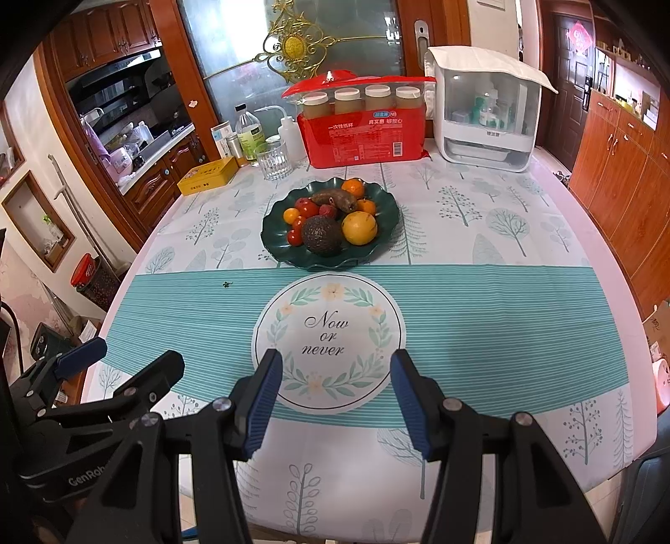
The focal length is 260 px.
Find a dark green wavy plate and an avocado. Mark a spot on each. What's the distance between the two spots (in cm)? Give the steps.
Dark green wavy plate: at (273, 234), depth ~ 43.7 cm
Avocado: at (322, 233), depth ~ 36.2 cm
Difference in the image plane ~ 9.2 cm
Depth difference = 43.7 - 36.2 = 7.5 cm
Total distance = sqrt(difference in the image plane**2 + depth difference**2) = sqrt(9.2**2 + 7.5**2) = 11.9 cm
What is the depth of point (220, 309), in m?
0.379
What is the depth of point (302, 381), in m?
0.294
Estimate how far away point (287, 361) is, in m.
0.313
